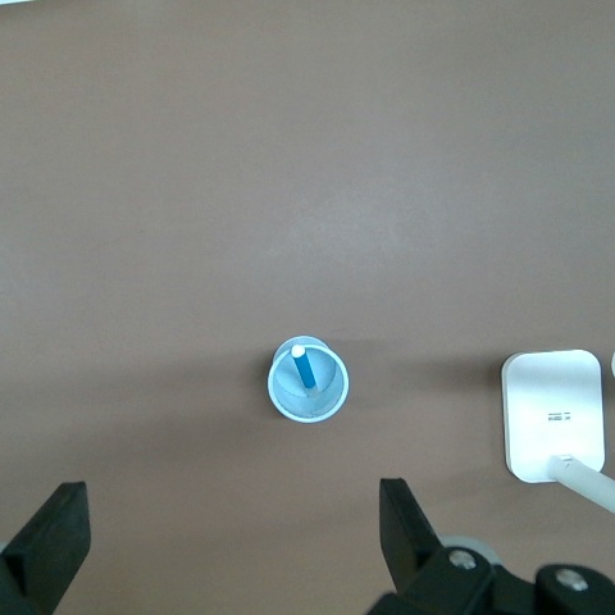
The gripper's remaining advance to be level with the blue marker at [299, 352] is 38 cm.
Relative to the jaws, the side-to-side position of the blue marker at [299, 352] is 5 cm right.
